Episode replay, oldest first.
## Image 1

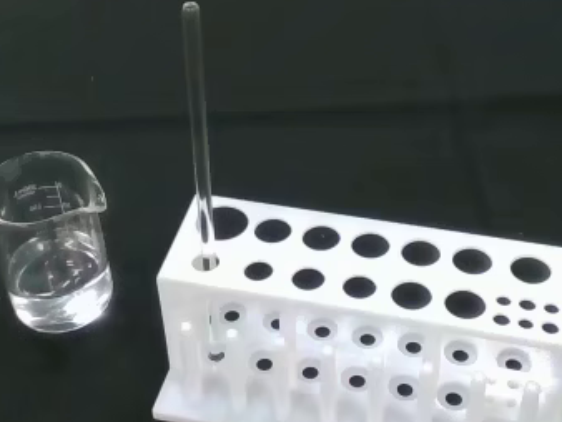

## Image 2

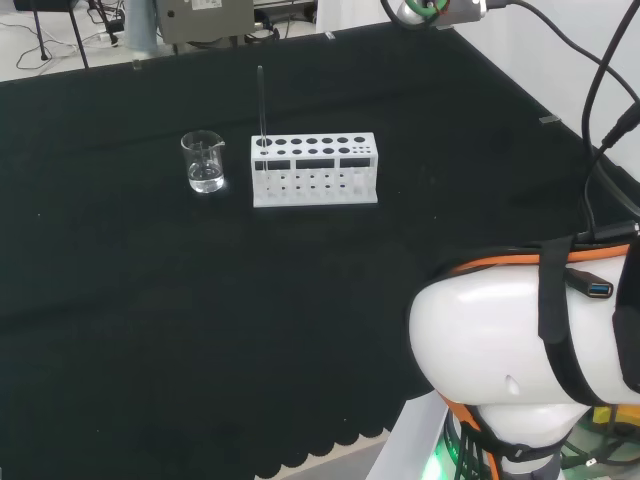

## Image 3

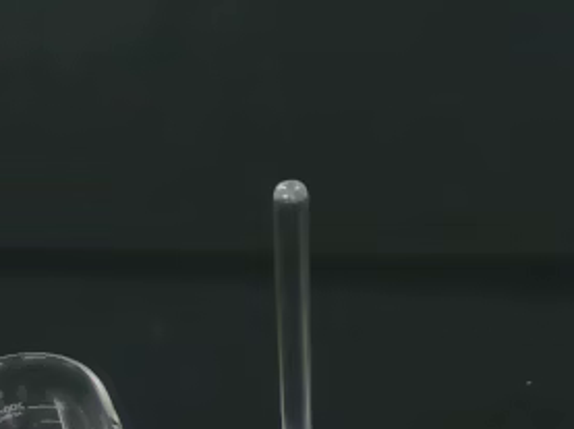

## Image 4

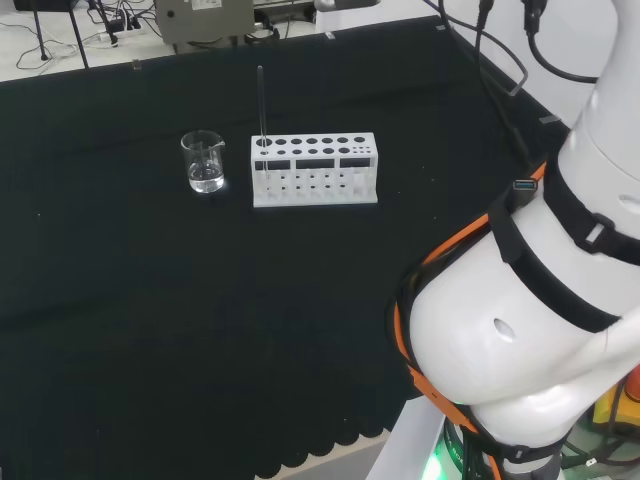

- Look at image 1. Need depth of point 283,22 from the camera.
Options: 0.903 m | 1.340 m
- 0.903 m
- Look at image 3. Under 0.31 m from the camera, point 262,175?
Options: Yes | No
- No
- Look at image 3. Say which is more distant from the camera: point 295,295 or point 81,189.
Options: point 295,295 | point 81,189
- point 81,189
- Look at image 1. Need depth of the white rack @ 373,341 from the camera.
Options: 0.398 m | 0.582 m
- 0.582 m
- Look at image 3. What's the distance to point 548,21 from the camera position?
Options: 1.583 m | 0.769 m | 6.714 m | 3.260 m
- 0.769 m
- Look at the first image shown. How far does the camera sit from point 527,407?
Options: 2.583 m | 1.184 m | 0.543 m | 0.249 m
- 0.543 m
